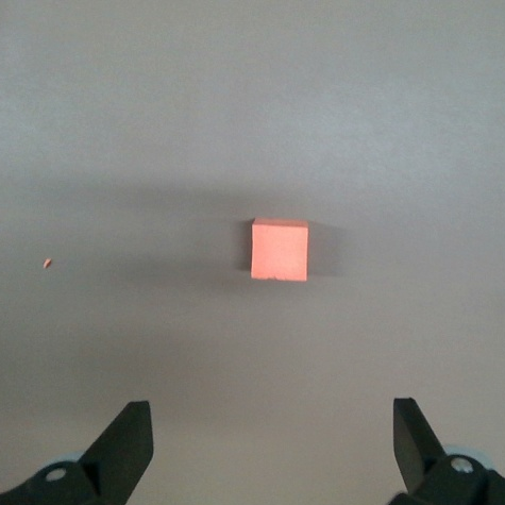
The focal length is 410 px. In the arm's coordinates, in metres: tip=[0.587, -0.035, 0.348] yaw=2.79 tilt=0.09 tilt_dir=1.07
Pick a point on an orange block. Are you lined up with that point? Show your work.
Orange block: pixel (280, 239)
Spot straight below the gripper: (291, 255)
Error right in the image ≈ -0.013 m
Error up in the image ≈ 0.018 m
Image right, in the arm's axes = (cos(yaw), sin(yaw)) = (cos(2.79), sin(2.79)) = (-0.939, 0.344)
Image up, in the arm's axes = (-sin(yaw), cos(yaw)) = (-0.344, -0.939)
Move = error right · image right + error up · image up = -0.013 · (-0.939, 0.344) + 0.018 · (-0.344, -0.939) = (0.006, -0.021) m
New position = tip + move = (0.587, -0.035) + (0.006, -0.021) = (0.593, -0.056) m
Length of the move = √(0.006² + (-0.021)²) = 0.022 m
Lined up (within 0.02 m)? 0.022 ≥ 0.02, so no
